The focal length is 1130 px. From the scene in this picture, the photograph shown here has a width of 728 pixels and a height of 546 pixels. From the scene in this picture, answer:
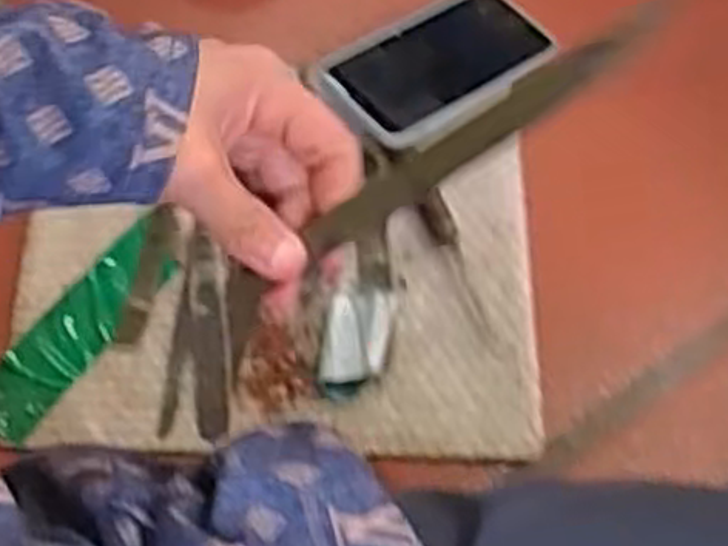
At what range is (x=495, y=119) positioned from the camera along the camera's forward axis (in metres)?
0.370

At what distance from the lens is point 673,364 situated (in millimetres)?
668

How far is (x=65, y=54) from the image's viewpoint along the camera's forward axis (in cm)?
34.1

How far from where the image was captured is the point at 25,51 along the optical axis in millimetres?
335

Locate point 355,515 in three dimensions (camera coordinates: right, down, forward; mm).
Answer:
(-3, 79, 368)

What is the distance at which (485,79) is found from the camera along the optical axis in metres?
0.736

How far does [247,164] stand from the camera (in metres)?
0.396

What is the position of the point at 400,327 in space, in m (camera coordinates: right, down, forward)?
(0.020, 0.032, 0.657)

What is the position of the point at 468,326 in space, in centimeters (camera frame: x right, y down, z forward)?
(5.9, 3.1, 66.2)

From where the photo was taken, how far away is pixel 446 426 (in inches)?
25.05

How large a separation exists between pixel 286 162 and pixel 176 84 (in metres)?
0.059

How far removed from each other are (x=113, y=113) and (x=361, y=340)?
31.7 centimetres

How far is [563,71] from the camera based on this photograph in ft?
1.213

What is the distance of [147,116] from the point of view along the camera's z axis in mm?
343
